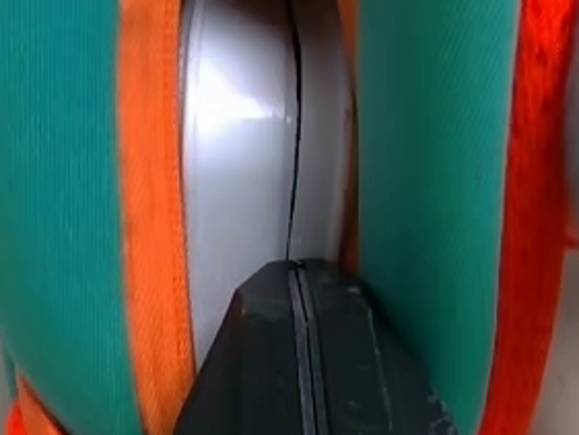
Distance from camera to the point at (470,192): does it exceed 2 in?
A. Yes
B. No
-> A
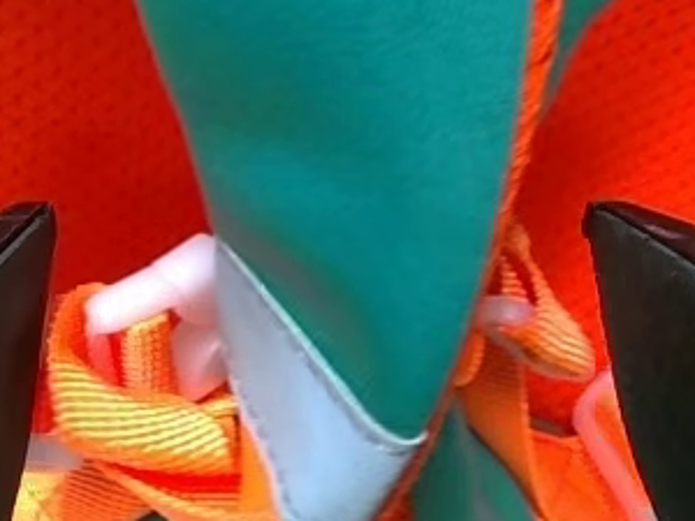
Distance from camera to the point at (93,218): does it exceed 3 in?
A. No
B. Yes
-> B
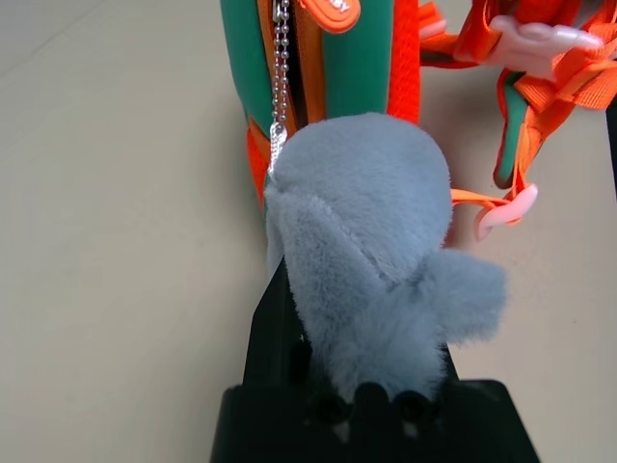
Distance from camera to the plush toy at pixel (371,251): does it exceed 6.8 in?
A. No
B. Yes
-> A
